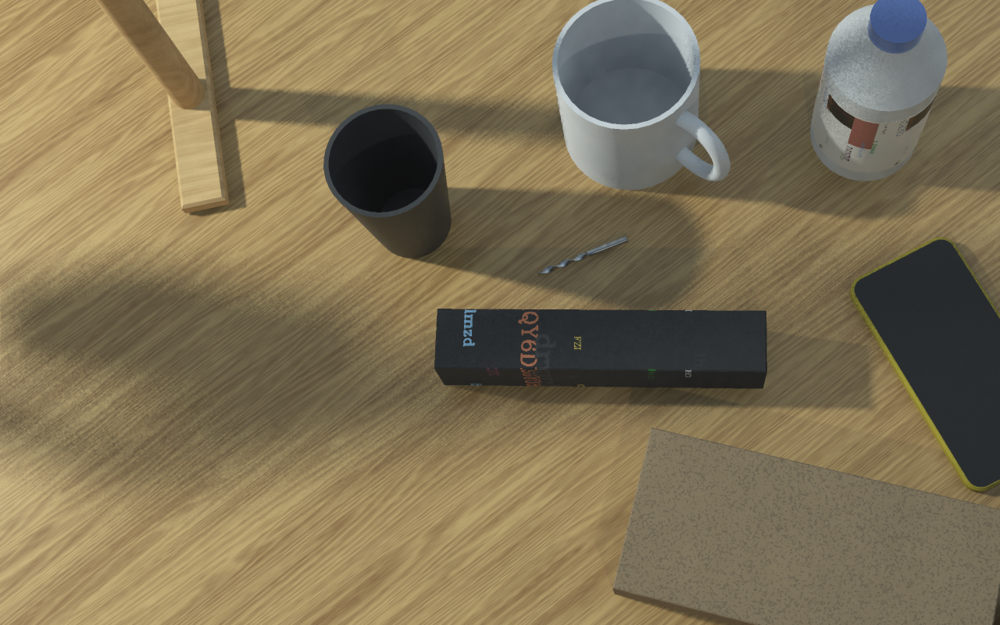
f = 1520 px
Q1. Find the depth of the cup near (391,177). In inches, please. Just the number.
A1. 38.1

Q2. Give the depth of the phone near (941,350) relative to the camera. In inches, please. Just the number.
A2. 36.1

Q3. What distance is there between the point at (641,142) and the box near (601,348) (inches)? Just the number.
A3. 4.9

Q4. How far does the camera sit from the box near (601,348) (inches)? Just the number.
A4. 35.5

